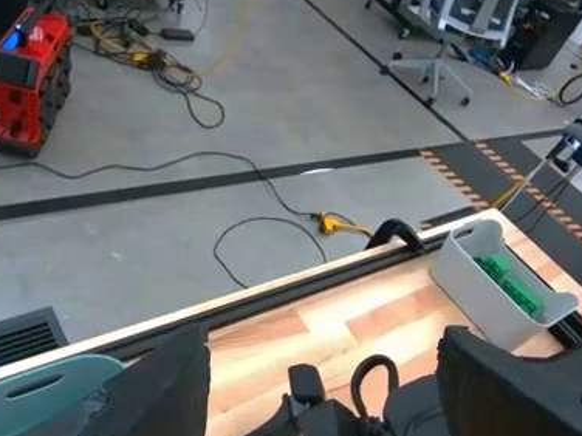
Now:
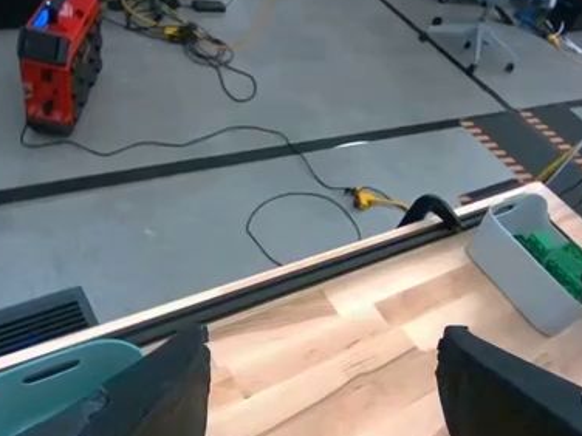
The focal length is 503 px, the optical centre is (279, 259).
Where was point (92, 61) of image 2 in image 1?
[60, 84]
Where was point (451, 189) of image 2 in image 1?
[412, 215]
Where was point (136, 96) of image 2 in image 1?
[105, 120]
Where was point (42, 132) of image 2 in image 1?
[8, 153]
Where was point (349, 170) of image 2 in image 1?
[314, 196]
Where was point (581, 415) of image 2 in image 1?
on the gripper
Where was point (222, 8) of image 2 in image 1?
[190, 37]
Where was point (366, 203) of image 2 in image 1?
[331, 228]
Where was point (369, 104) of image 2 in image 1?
[333, 133]
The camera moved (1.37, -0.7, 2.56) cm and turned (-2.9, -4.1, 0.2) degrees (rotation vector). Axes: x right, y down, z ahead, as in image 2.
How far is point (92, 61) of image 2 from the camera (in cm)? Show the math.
Match in image 1: (60, 84)
Lens distortion: small
Corrected for the turn = (60, 84) rotated by (2.9, 4.1, -0.2) degrees = (97, 61)
Shift in x = 97 - 92 = 5 px, too small to triangulate
Depth by eye: about 200.4 cm
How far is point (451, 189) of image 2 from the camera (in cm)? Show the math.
Match in image 1: (412, 215)
Lens distortion: small
Corrected for the turn = (412, 215) rotated by (2.9, 4.1, -0.2) degrees = (452, 187)
Shift in y = 187 - 189 = -2 px, too small to triangulate
Depth by eye: about 236.1 cm
